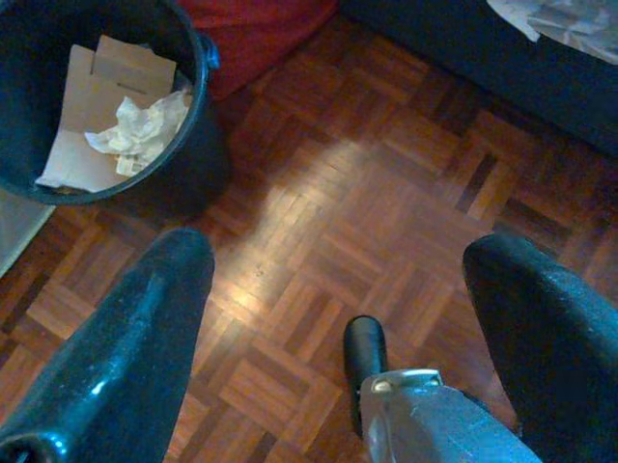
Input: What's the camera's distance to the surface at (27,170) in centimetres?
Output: 50.6
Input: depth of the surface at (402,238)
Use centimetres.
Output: 67.6
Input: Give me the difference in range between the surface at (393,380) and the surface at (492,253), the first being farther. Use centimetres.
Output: 31.4
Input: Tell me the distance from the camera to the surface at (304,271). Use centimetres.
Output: 67.0
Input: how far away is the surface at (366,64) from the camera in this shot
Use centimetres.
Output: 74.8
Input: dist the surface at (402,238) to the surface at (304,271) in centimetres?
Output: 17.8
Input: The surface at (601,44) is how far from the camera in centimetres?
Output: 50.2
